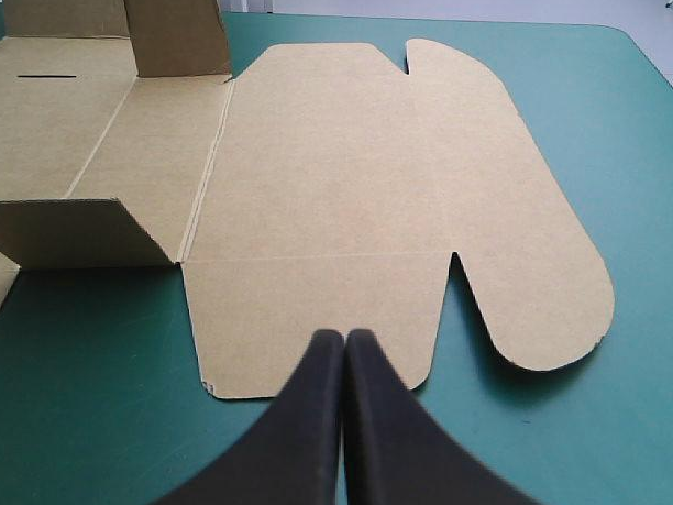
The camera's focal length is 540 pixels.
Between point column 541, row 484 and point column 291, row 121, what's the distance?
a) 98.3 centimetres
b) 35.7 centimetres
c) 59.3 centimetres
b
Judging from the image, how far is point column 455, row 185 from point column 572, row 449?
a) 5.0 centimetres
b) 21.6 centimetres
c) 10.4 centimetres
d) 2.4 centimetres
b
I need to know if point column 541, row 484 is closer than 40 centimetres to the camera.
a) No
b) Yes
b
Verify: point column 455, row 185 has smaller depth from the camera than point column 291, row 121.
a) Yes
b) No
a
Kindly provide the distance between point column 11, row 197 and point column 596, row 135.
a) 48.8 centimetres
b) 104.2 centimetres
a
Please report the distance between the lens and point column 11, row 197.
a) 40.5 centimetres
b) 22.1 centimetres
a
